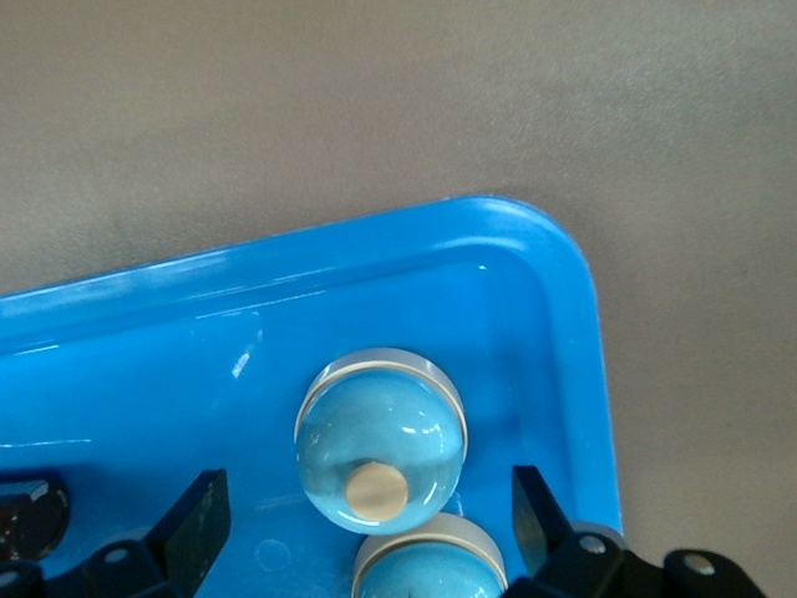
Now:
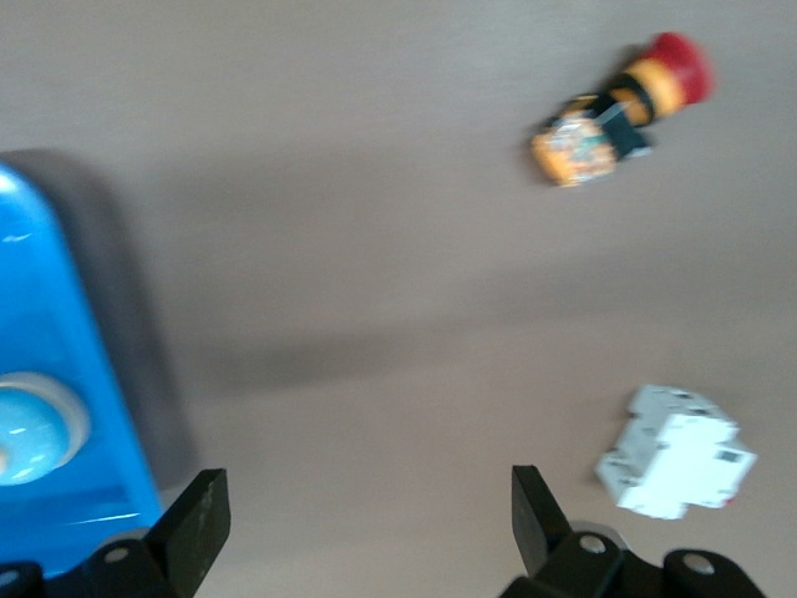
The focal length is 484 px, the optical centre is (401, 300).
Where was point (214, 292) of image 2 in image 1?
[722, 383]
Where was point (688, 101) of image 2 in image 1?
out of view
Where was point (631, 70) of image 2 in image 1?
out of view
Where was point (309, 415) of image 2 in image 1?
out of view
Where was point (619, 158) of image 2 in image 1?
out of view
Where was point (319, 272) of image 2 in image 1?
out of view
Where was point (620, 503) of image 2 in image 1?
out of view
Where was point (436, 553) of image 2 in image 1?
out of view
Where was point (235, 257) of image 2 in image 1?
[765, 330]
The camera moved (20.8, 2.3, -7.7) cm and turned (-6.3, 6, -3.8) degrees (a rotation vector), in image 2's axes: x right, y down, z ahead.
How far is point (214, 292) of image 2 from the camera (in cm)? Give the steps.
In image 1: (722, 383)
Lens distortion: small
Without the rotation = (722, 383) rotated by (6.3, -6, 3.8) degrees = (646, 344)
Parallax in x = 646 - 214 = 432 px
Pixels from centre = 646 - 401 = 245 px
Depth = (focal length * move right - pixels from centre * move ahead) / parallax = (484 * 20.8 - 245 * (-7.7)) / 432 = (10067.2 - (-1886.5)) / 432 = 11953.7 / 432 = 27.7 cm
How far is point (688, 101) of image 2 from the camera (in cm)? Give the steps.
In image 1: out of view, so can't triangulate
Estimated depth ≈ 22.6 cm
